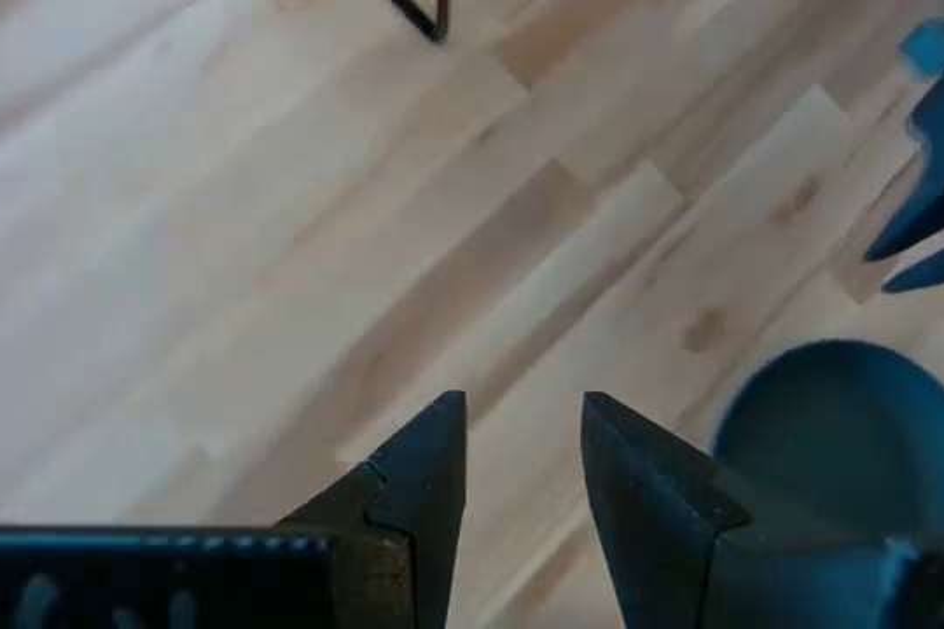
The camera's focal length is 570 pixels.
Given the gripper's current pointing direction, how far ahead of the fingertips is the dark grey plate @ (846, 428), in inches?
9.0 inches
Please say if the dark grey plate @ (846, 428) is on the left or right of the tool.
Right
